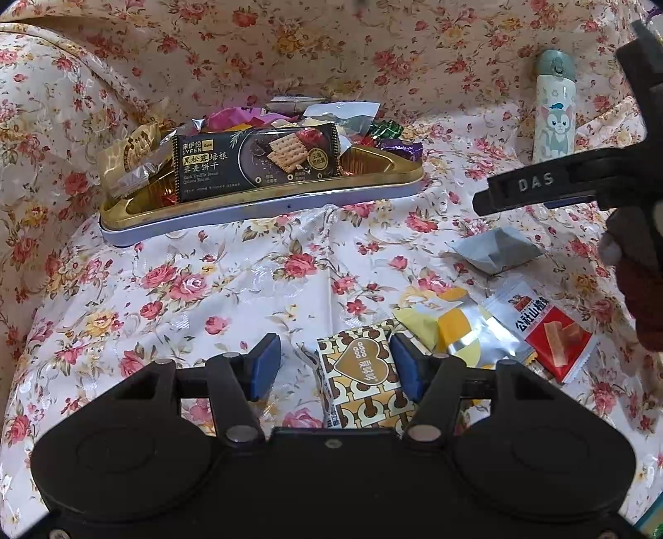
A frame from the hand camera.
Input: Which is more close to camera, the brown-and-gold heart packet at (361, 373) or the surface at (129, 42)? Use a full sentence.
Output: Measured from the camera, the closer of the brown-and-gold heart packet at (361, 373) and the surface at (129, 42) is the brown-and-gold heart packet at (361, 373).
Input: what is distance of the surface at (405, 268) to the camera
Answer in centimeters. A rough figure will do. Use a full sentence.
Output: Measured from the camera, the surface at (405, 268) is 21 centimeters away.
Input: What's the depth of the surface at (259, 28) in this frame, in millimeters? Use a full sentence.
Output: The surface at (259, 28) lies at roughly 259 millimeters from the camera.
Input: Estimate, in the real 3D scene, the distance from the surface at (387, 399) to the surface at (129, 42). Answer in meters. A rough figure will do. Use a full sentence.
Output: Going straight from the surface at (387, 399) to the surface at (129, 42) covers 0.44 meters.
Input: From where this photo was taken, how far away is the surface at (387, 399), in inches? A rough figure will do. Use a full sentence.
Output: The z-distance from the camera to the surface at (387, 399) is 5 inches.
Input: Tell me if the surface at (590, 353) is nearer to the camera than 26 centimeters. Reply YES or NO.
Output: YES
